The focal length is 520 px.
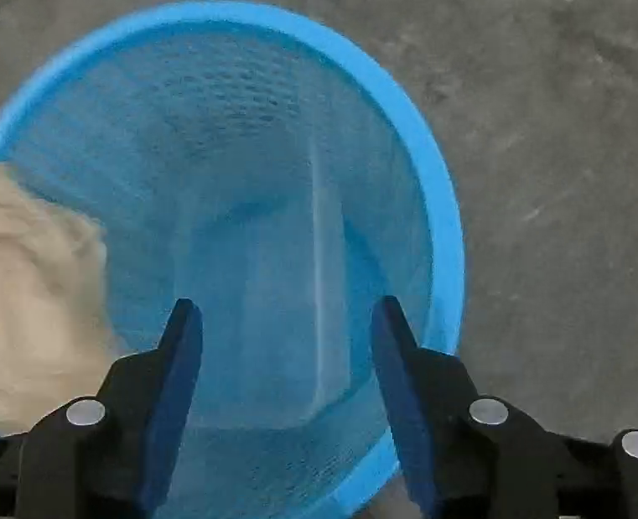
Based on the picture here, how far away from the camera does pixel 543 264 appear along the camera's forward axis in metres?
0.35

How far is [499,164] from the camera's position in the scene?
14.70 inches

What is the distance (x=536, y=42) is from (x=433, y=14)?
0.307 ft

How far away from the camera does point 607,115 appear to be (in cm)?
35.9

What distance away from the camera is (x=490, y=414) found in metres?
0.08

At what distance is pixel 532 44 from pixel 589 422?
11.99 inches

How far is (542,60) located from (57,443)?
1.405 feet

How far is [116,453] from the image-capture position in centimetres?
7.4

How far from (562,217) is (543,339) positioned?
9.1 cm

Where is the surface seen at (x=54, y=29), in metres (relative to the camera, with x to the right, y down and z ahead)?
(-0.314, -0.265, 0.508)

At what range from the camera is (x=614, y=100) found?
1.180 ft

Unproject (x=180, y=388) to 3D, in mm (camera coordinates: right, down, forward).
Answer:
(-28, 27, 102)

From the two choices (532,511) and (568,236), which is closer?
(532,511)

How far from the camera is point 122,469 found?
0.232ft

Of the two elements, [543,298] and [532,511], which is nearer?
[532,511]

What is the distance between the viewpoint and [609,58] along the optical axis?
14.39 inches

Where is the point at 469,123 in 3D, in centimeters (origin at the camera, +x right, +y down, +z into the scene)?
(12.0, -10.4, 38.4)

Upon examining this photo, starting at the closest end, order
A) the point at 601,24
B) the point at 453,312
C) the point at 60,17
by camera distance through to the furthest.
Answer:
the point at 453,312, the point at 601,24, the point at 60,17

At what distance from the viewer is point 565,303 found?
0.35 meters

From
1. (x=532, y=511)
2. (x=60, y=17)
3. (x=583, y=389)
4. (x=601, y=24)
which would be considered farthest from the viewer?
(x=60, y=17)

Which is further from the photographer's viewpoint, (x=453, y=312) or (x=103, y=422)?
(x=453, y=312)

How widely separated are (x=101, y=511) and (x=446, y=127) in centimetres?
37.5

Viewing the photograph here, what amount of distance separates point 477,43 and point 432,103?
0.234 ft
